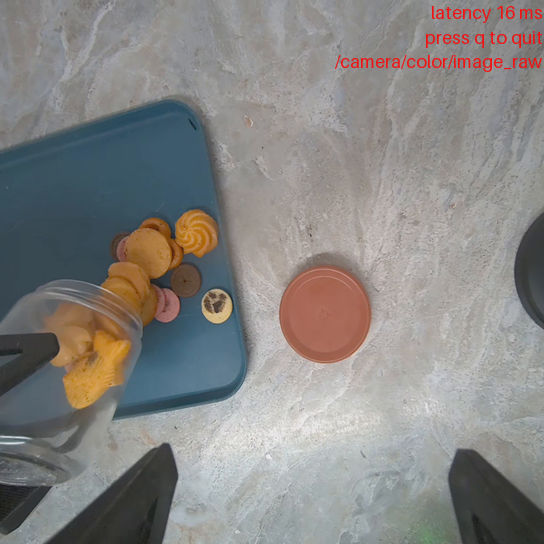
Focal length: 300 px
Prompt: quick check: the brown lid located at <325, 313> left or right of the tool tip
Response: right

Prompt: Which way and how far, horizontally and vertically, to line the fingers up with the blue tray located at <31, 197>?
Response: left by 295mm; up by 25mm

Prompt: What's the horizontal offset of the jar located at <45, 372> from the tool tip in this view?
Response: left by 168mm

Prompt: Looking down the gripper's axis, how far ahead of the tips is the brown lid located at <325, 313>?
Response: roughly 173mm

